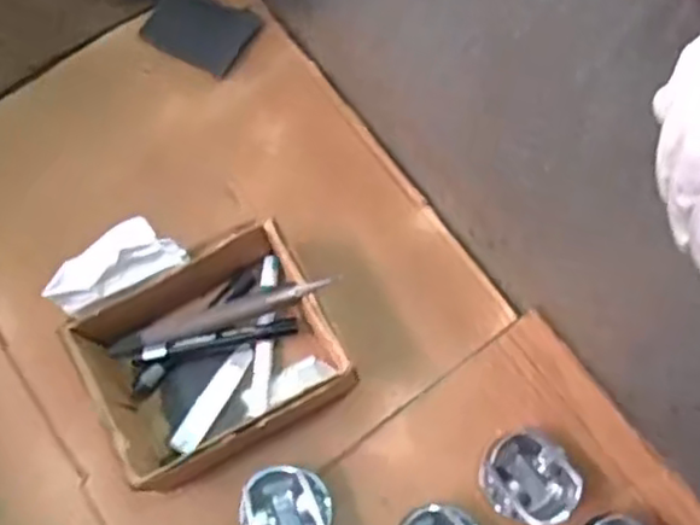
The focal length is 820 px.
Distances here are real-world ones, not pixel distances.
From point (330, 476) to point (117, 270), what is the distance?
0.249m

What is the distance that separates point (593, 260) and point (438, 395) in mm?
236

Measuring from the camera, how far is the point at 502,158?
1.880 feet

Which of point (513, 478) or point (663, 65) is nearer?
point (663, 65)

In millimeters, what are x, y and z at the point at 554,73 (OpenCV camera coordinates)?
(113, -104, 452)

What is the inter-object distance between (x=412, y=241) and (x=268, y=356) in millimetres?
175

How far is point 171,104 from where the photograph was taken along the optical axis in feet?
2.572

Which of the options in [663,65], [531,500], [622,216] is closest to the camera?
[663,65]

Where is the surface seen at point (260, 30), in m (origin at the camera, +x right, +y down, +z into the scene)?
(-0.092, -0.236, 0.838)

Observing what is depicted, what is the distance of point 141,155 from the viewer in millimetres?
770

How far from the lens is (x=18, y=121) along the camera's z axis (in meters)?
0.777

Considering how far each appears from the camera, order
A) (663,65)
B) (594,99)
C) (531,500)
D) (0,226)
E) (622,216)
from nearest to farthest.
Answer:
(663,65)
(594,99)
(622,216)
(531,500)
(0,226)

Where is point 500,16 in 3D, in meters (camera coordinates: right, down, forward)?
(0.085, -0.140, 0.466)

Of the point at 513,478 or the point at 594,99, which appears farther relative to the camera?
the point at 513,478

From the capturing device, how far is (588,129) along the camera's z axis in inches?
17.91

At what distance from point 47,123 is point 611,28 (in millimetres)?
562

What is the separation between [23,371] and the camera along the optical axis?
0.758 m

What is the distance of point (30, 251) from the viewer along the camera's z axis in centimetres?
75.7

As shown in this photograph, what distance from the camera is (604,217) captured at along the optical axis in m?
0.499

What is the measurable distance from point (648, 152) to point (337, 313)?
386 millimetres

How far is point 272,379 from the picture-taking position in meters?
0.722

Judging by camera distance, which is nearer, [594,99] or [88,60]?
[594,99]

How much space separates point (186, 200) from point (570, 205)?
1.251 ft
